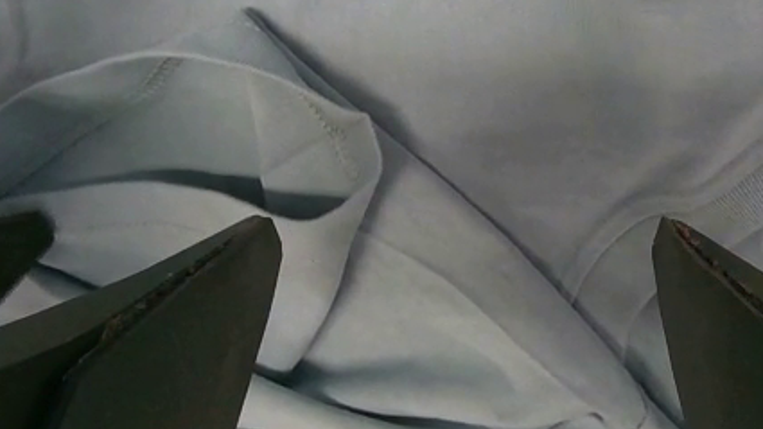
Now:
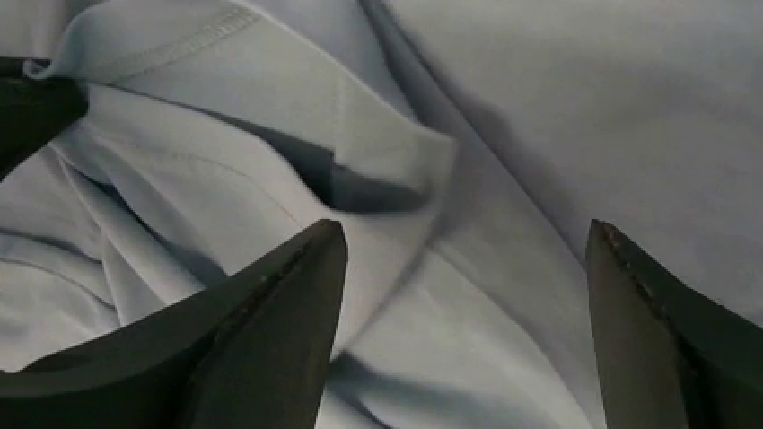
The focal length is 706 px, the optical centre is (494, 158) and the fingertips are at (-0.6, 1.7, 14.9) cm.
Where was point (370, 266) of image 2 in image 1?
[316, 268]
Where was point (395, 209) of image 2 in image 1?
[331, 209]
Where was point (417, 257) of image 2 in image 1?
[356, 245]
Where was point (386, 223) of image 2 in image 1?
[324, 220]
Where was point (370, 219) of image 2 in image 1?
[308, 222]
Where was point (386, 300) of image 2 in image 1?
[337, 297]
